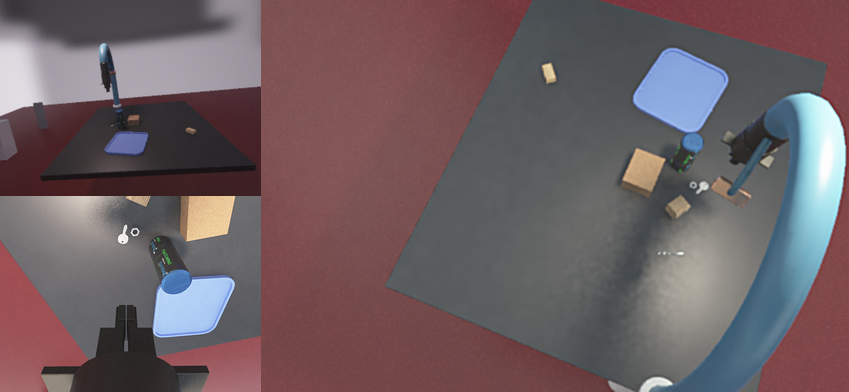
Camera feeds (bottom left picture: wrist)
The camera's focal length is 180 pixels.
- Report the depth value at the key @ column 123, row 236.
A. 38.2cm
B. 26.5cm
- A.
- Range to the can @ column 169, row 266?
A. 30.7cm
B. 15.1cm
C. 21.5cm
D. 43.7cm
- A.
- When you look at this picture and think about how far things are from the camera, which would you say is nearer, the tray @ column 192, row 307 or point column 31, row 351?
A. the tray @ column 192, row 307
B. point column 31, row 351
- A.
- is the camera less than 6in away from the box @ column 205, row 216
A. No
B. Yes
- A.
